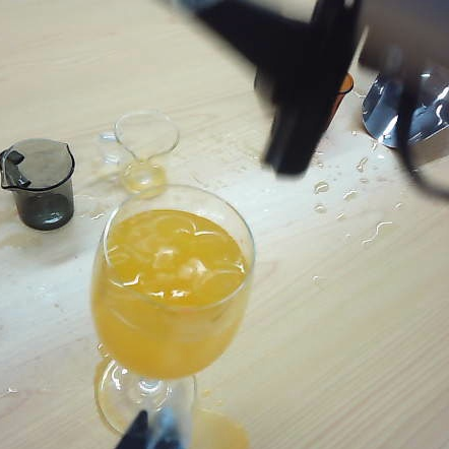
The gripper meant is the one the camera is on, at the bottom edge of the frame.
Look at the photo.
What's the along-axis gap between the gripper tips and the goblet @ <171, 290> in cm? Around 10.2 centimeters to go.
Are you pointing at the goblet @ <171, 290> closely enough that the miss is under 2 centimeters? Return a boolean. false
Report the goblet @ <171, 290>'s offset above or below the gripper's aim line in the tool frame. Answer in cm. Shift 3.5 centimeters down.
